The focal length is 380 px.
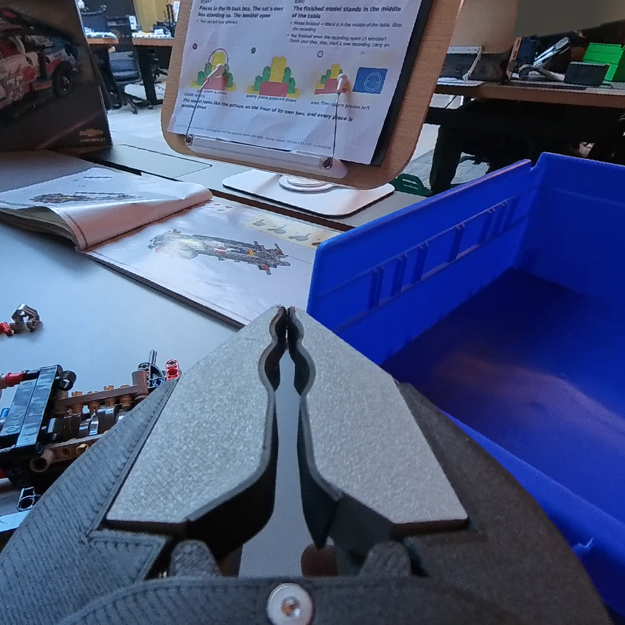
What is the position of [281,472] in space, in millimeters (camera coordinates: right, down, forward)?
(-17, 86, 194)

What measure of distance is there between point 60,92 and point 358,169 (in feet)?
2.067

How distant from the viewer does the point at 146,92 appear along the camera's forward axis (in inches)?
189.31

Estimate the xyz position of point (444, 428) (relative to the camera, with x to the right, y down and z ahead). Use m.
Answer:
(0.028, 0.026, 0.083)

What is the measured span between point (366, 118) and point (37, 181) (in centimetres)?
49.9

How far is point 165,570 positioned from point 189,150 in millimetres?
536

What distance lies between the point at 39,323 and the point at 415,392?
313 millimetres

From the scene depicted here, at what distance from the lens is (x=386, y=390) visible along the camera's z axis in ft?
0.307

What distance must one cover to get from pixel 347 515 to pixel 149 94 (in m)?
5.907

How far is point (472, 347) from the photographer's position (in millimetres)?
289

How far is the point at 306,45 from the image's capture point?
0.444 m

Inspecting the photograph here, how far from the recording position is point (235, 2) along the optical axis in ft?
1.562

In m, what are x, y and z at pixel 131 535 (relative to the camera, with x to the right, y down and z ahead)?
(-0.030, 0.037, 0.057)

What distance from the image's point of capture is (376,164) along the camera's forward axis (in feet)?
1.354

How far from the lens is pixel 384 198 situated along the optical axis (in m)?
0.563

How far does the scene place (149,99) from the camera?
4968 mm

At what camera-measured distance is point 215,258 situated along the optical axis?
38.3cm
